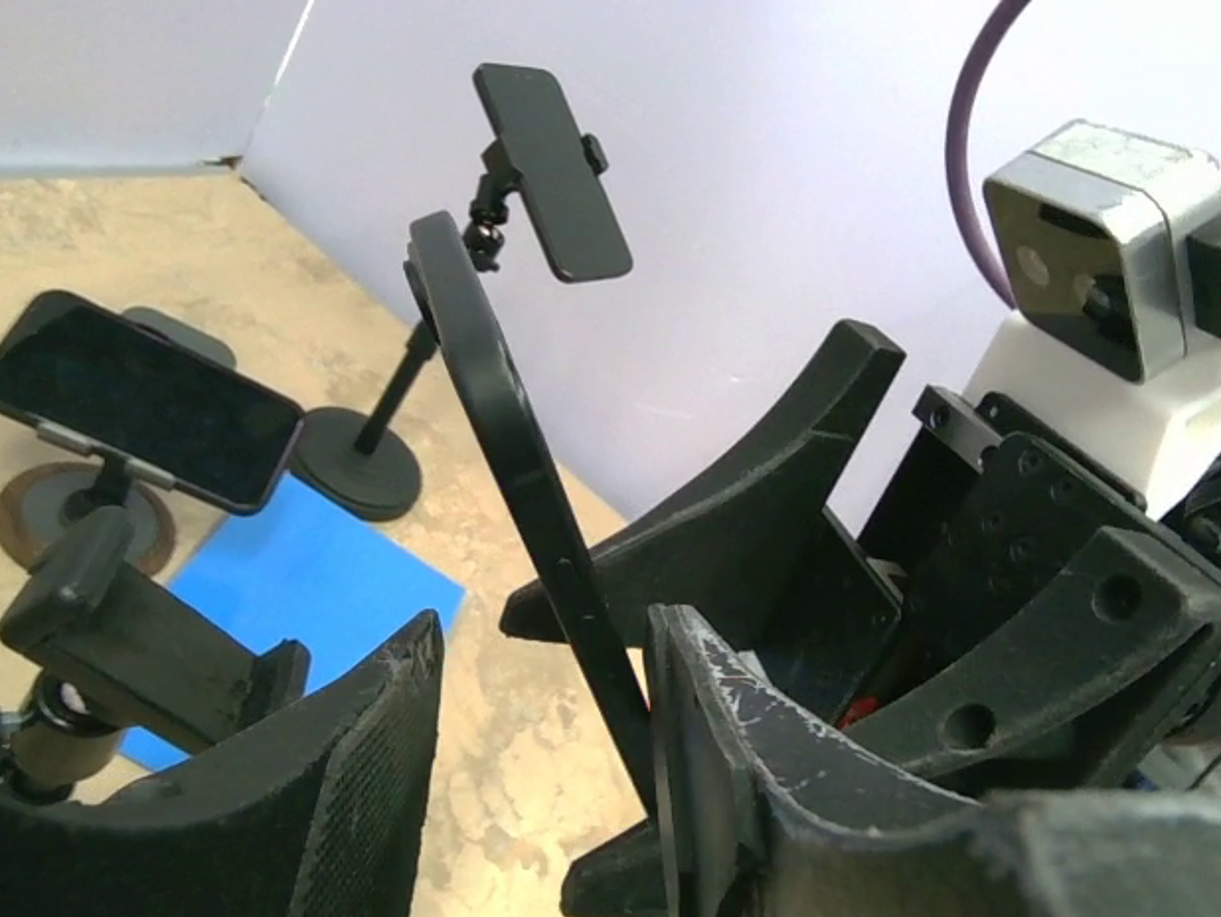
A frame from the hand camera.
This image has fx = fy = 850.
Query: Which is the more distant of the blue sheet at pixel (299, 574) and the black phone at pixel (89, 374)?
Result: blue sheet
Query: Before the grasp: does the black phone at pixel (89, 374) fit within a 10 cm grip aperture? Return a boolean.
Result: true
